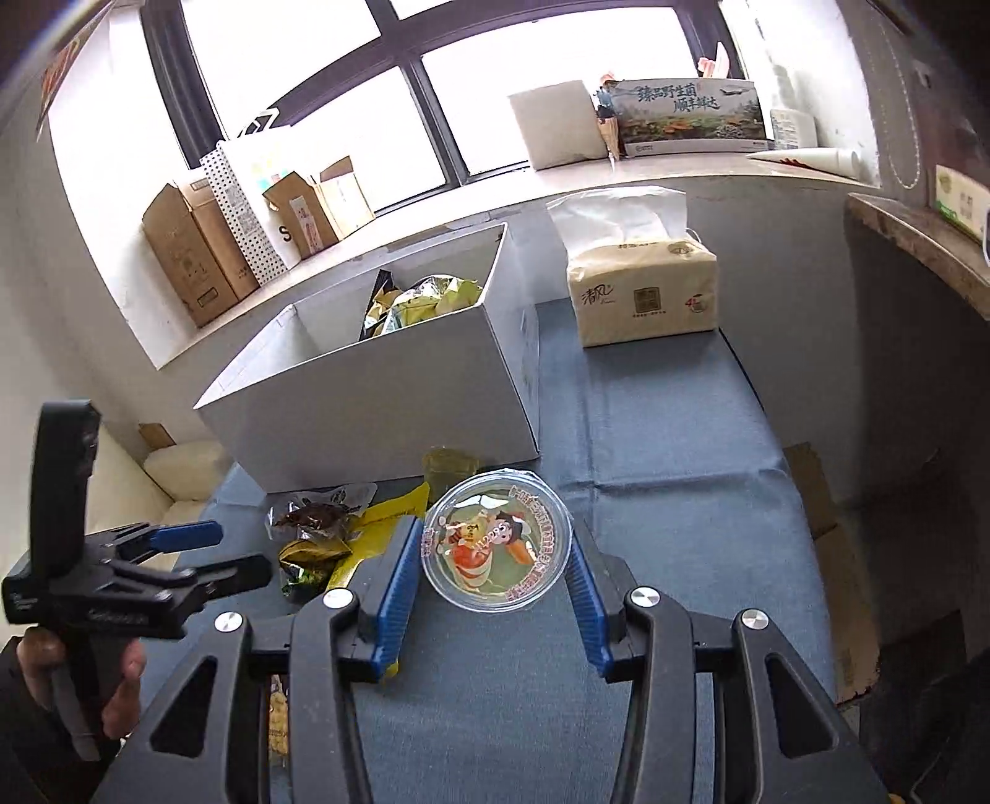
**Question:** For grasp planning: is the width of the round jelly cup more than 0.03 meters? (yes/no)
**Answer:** yes

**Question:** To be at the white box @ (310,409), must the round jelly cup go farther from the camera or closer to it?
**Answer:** farther

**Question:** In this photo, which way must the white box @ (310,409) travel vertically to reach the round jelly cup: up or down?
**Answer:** down

